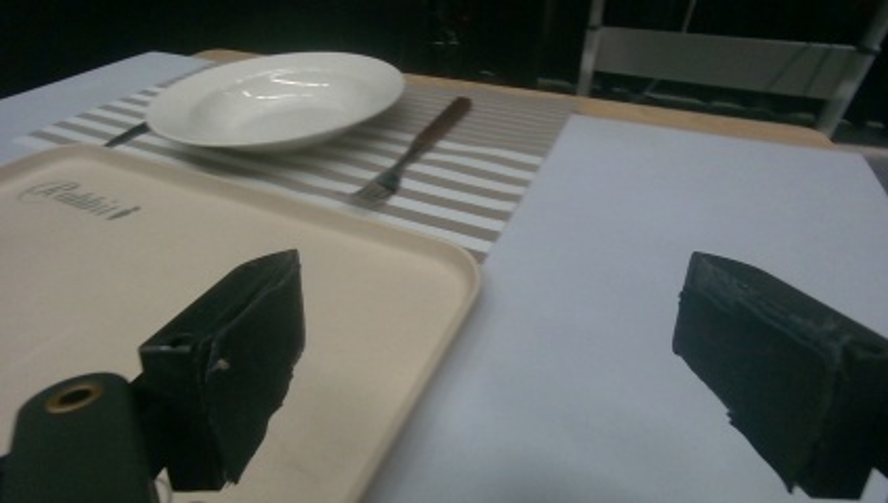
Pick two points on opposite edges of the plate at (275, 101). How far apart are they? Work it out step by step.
Real size: about 20.2 cm
Edges: (149, 121), (402, 85)
Apparent size = sqrt((402 - 149)^2 + (121 - 85)^2) = 256 px
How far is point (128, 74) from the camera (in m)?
0.546
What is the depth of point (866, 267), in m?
0.251
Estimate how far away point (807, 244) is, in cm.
26.9
